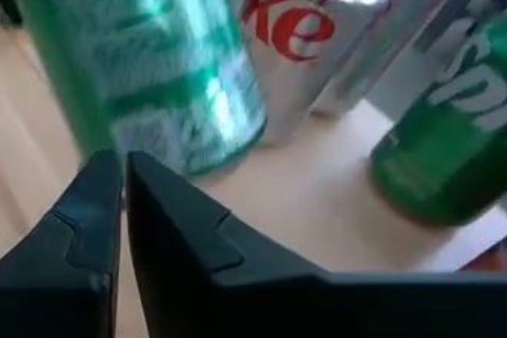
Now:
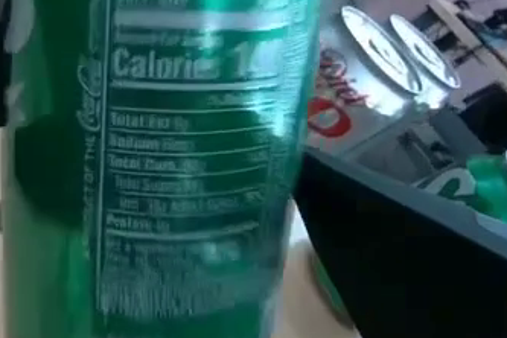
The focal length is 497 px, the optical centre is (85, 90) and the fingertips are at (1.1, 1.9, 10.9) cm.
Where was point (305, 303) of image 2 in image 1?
[361, 203]
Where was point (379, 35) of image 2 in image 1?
out of view
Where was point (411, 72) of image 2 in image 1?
out of view
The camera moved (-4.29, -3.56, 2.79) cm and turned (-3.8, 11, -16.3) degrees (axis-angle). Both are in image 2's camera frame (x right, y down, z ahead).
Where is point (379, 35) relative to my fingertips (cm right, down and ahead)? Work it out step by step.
In image 1: out of view, so can't triangulate
Depth ≈ 24.6 cm
Right of the camera = (x - centre x) × depth / focal length = (379 - 85) × 24.6 / 497 = 14.6 cm
Down from the camera = (y - centre y) × depth / focal length = (35 - 90) × 24.6 / 497 = -2.7 cm
From the fingertips = (right, down, depth) - fingertips = (14.6, -2.7, 24.6) - (1.1, 1.9, 10.9) = (13.5, -4.6, 13.7) cm
Between the fingers? no
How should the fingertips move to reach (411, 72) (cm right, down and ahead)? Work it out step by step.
In image 1: out of view, so can't triangulate
Depth ≈ 23.9 cm
Right of the camera ≈ 15.9 cm
Down from the camera ≈ -0.9 cm
From the fingertips = (right, down, depth) - fingertips = (15.9, -0.9, 23.9) - (1.1, 1.9, 10.9) = (14.8, -2.8, 13.0) cm
Between the fingers? no
